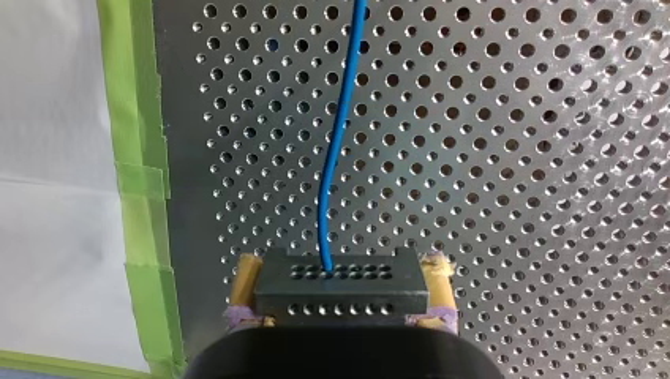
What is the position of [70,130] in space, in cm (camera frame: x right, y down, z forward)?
(-19.5, -5.3, 34.9)

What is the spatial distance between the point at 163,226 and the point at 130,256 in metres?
0.045

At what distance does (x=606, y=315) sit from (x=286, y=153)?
0.873ft

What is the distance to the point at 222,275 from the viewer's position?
0.398 m

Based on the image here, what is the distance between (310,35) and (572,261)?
24.1 cm

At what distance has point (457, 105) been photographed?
306 millimetres

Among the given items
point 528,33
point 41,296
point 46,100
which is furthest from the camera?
point 41,296

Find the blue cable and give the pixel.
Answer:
[340, 128]

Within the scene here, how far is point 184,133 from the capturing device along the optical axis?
1.138 ft

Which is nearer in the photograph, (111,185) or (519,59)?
(519,59)

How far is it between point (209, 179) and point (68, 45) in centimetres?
12.8

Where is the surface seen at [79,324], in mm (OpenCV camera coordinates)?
(-230, 109, 427)

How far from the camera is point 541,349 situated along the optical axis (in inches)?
14.90

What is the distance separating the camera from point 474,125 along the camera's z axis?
31.1cm

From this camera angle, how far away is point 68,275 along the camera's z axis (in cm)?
40.7

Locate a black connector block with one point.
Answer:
[343, 283]

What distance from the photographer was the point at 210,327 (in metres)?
0.424

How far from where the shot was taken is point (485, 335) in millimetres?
382
